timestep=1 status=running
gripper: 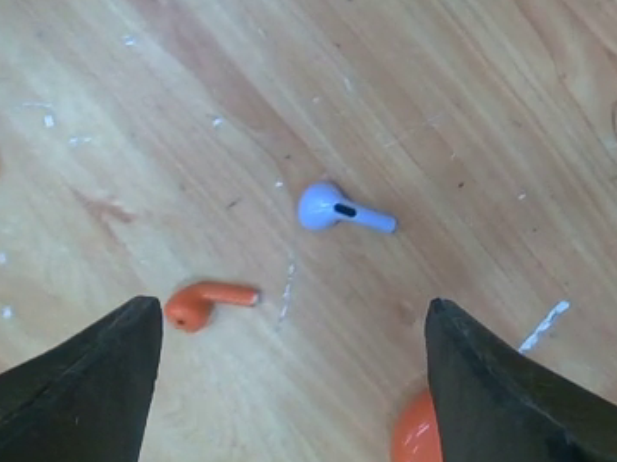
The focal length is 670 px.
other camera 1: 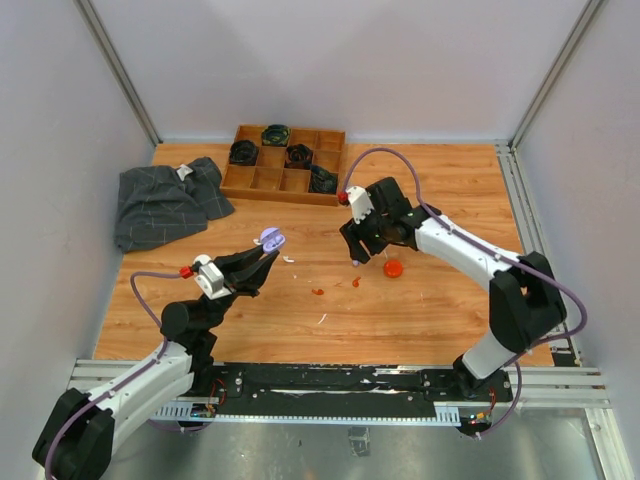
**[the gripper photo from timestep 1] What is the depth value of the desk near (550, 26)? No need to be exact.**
The depth is 8 inches.

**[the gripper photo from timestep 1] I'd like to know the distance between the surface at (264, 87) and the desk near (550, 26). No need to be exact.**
It's about 4 inches.

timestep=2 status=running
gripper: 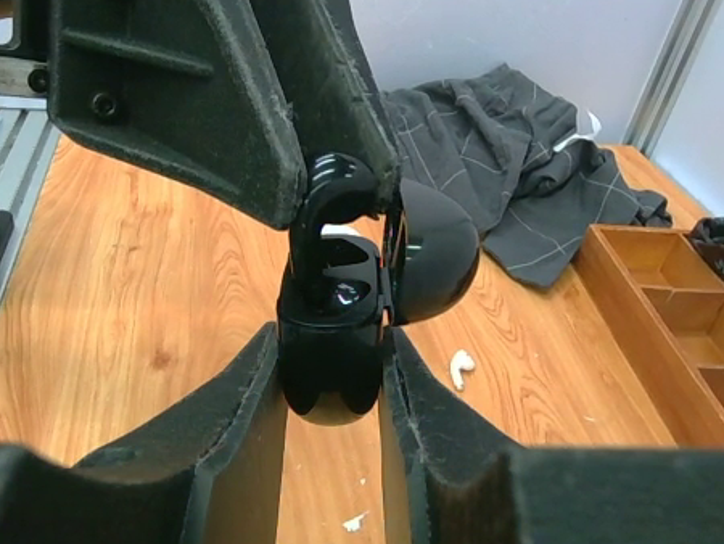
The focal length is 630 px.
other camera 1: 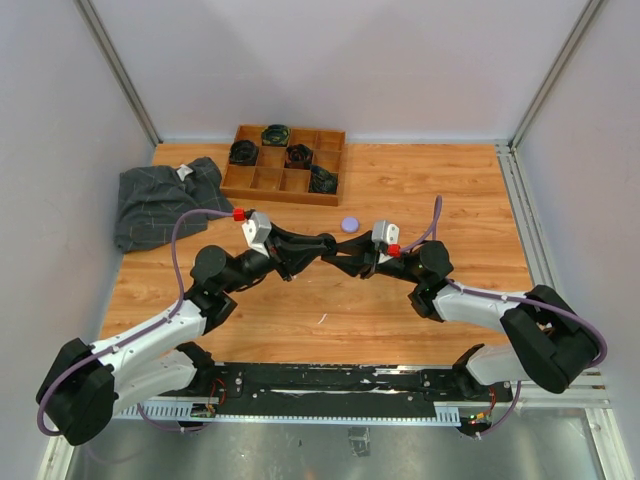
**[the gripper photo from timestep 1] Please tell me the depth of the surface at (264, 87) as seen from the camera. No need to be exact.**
9 inches or so.

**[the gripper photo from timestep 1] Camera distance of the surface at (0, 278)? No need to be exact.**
Its depth is about 10 inches.

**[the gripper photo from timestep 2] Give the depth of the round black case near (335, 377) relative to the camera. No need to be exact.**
About 5 inches from the camera.

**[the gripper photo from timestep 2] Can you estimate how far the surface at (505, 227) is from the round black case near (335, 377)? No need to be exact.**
Straight line: 20 inches.

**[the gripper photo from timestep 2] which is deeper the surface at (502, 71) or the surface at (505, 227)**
It's the surface at (502, 71).

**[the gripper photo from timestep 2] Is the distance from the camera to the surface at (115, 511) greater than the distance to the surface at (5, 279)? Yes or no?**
no

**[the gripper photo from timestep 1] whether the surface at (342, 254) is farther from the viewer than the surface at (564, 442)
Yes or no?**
yes

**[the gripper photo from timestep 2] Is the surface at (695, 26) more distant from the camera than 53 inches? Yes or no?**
no

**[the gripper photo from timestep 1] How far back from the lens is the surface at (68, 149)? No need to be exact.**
It's about 9 inches away.

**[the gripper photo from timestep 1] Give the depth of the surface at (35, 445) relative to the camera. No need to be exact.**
About 3 inches from the camera.

